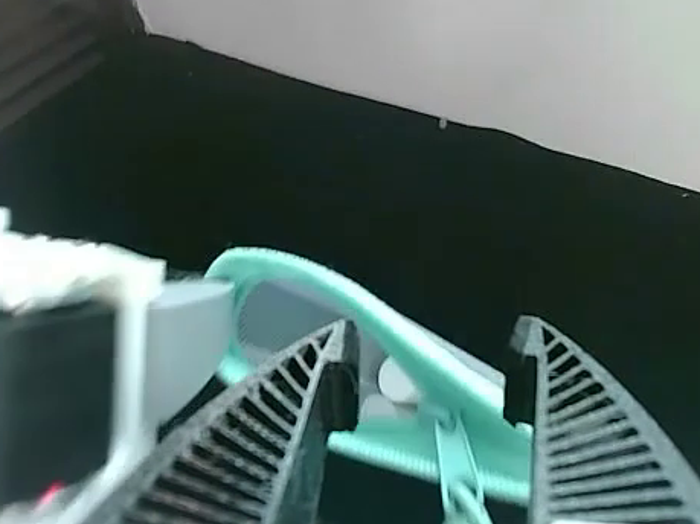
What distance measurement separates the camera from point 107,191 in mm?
553

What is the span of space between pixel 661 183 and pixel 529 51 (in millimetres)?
122

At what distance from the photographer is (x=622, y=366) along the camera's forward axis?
0.368 meters

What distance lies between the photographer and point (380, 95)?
1.779 ft

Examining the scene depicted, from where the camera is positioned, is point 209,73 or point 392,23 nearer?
point 392,23

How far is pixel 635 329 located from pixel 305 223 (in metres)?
0.229

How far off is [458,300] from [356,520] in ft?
0.456

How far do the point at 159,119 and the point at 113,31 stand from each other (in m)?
0.141

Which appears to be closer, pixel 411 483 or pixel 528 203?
pixel 411 483

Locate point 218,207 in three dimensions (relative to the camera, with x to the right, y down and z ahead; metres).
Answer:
(-0.096, -0.040, 0.514)

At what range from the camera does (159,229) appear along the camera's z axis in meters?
0.513

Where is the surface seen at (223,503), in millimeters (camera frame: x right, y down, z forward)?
(-16, 31, 92)

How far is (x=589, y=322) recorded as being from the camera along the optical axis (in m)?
0.389

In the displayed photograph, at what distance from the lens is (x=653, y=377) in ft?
1.184

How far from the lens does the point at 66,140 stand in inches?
23.90

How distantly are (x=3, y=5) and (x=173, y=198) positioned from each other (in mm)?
248

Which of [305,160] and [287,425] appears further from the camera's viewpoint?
[305,160]

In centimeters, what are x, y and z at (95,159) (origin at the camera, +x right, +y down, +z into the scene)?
(-20.7, -8.5, 58.2)

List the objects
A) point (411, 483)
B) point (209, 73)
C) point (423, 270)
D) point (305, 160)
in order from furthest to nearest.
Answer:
1. point (209, 73)
2. point (305, 160)
3. point (423, 270)
4. point (411, 483)

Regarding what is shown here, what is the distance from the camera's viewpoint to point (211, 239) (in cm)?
49.5

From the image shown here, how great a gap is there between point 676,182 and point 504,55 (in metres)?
0.138

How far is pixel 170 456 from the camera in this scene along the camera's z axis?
0.098 metres

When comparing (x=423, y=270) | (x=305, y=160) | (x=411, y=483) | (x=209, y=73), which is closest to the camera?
(x=411, y=483)
